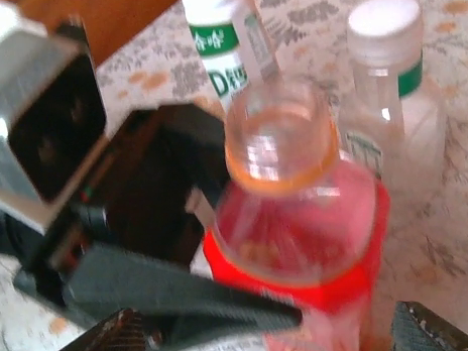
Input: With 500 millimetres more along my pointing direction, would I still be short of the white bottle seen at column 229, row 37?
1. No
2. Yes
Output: 1
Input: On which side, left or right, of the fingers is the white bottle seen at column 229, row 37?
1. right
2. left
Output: 2
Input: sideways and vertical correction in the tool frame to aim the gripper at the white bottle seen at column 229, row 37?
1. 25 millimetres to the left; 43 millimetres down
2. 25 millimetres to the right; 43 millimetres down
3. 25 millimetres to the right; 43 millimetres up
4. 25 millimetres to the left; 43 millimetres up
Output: 4
